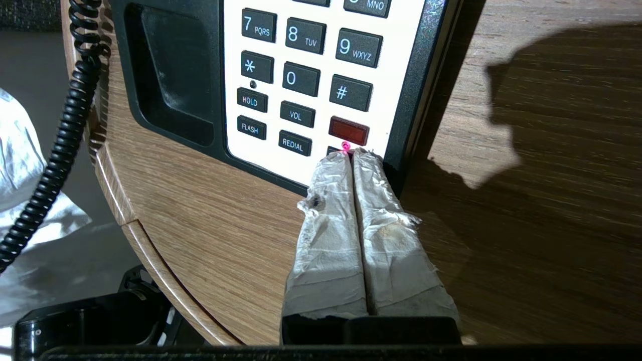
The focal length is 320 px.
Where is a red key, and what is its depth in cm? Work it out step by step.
Position in the image: (349, 131)
Edge pixels: (329, 125), (367, 137)
Apparent size = √((367 - 329)² + (137 - 125)²) = 40 px
Actual size ≈ 1.5 cm
Depth = focal length · actual size / apparent size = 320 · 1.5 / 40 = 12.0 cm
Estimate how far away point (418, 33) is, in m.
0.091
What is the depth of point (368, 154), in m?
0.114
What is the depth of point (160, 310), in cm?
51.5
